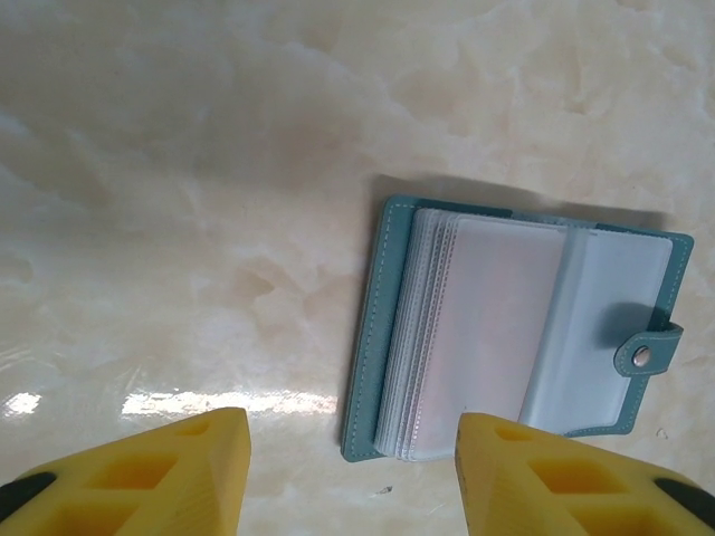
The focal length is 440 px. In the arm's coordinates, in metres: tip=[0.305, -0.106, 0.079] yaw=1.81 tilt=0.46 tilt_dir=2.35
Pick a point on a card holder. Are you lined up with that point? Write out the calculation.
Card holder: pixel (420, 430)
Where the gripper would land: (279, 329)
Gap right in the image ~ 0.049 m
Gap up in the image ~ -0.041 m
Image right, in the arm's axes = (cos(yaw), sin(yaw)) = (cos(1.81), sin(1.81)) = (-0.237, 0.972)
Image up, in the arm's axes = (-sin(yaw), cos(yaw)) = (-0.972, -0.237)
Move = gap right * image right + gap up * image up = 0.049 * (-0.237, 0.972) + (-0.041) * (-0.972, -0.237) = (0.028, 0.057) m
Target = tip + move = (0.305, -0.106) + (0.028, 0.057) = (0.333, -0.049) m
Distance to move = sqrt(0.028**2 + 0.057**2) = 0.064 m
Lined up (within 0.02 m)? 0.064 >= 0.02, so no
